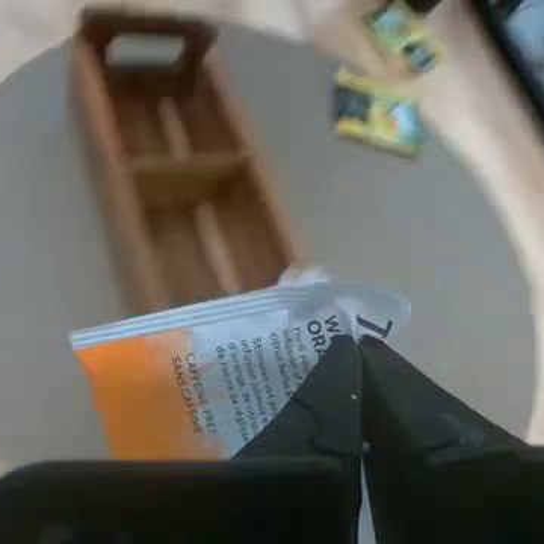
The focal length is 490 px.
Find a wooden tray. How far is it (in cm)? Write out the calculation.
Position in the image: (204, 248)
Opposite edges: (101, 167), (244, 129)
Span in pixels = sqrt((244 - 101)**2 + (167 - 129)**2) = 148 px
Physical span ~ 7.6 cm
Distance = focal length * physical span / span in pixels = 490 * 7.6 / 148 = 25.2 cm
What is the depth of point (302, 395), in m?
0.08
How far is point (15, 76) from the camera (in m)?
0.28
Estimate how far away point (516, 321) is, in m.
0.36
